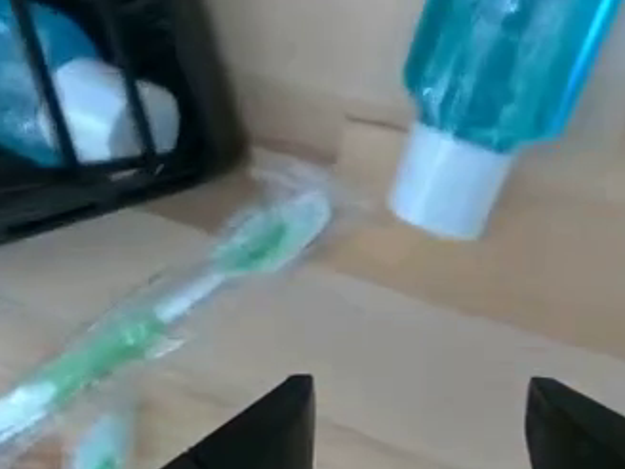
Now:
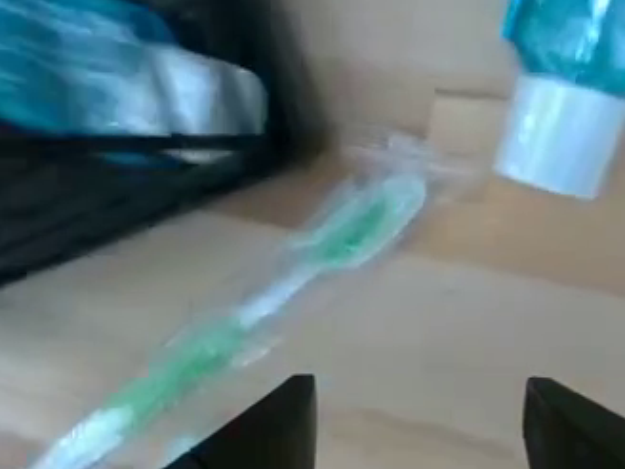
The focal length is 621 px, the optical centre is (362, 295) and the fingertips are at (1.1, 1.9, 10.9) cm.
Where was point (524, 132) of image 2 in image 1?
[412, 178]
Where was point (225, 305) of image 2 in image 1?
[143, 299]
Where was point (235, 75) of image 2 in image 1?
[152, 92]
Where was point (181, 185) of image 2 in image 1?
[104, 188]
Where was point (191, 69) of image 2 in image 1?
[109, 84]
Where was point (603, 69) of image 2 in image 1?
[488, 125]
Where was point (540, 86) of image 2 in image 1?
[429, 138]
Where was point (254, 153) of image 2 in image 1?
[170, 164]
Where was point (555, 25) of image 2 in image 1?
[447, 82]
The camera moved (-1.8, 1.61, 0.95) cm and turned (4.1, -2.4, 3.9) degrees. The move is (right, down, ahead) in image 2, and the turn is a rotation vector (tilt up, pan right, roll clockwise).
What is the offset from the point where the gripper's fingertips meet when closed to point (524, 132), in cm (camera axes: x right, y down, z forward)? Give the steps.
Match in image 1: (412, 178)
Lens distortion: small
Without the rotation = (412, 178) rotated by (-4.1, 2.4, -3.9) degrees = (431, 219)
Disparity in x = 431 - 524 = -93 px
Pixels from centre = 431 - 362 = 69 px
Depth = (focal length * move right - pixels from centre * move ahead) / disparity = (621 * (-1.8) - 69 * 0.95) / (-93) = (-1117.8 - 65.55) / (-93) = -1183.35 / (-93) = 12.7 cm
Right of the camera = (x - centre x) * depth / focal length = (524 - 362) * 12.7 / 621 = 3.3 cm
Down from the camera = (y - centre y) * depth / focal length = (132 - 295) * 12.7 / 621 = -3.3 cm
From the fingertips = (right, down, depth) - fingertips = (3.3, -3.3, 12.7) - (1.1, 1.9, 10.9) = (2.2, -5.2, 1.8) cm
Would the fingertips close on that exact spot? no
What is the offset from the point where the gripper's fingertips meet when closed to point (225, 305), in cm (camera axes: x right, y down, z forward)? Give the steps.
Match in image 1: (143, 299)
Lens distortion: small
Without the rotation = (143, 299) rotated by (-4.1, 2.4, -3.9) degrees = (173, 357)
Disparity in x = 173 - 225 = -52 px
Pixels from centre = 173 - 362 = -189 px
Depth = (focal length * move right - pixels from centre * move ahead) / disparity = (621 * (-1.8) - (-189) * 0.95) / (-52) = (-1117.8 - (-179.55)) / (-52) = -938.25 / (-52) = 18.0 cm
Right of the camera = (x - centre x) * depth / focal length = (225 - 362) * 18.0 / 621 = -4.0 cm
Down from the camera = (y - centre y) * depth / focal length = (305 - 295) * 18.0 / 621 = 0.3 cm
From the fingertips = (right, down, depth) - fingertips = (-4.0, 0.3, 18.0) - (1.1, 1.9, 10.9) = (-5.1, -1.6, 7.1) cm
Would the fingertips close on that exact spot? no
